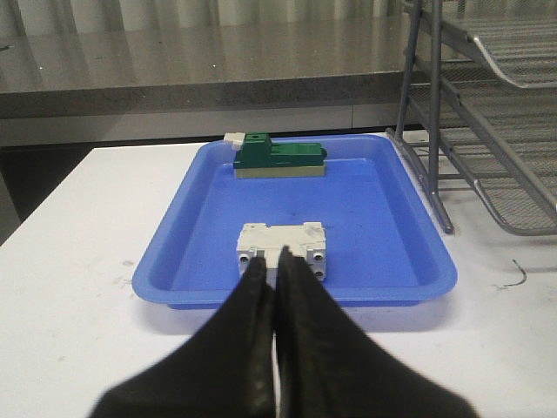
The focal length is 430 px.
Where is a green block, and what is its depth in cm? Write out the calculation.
Pixel: (279, 159)
Edges: (236, 155), (326, 155)
Size in pixels = 326 - 236 = 90 px
Physical size ≈ 11.8 cm
Depth = focal length * physical size / size in pixels = 430 * 11.8 / 90 = 56.4 cm
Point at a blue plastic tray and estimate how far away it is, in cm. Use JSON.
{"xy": [419, 270], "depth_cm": 36.8}
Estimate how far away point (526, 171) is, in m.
0.295
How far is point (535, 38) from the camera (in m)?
0.470
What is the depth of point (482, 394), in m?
0.273
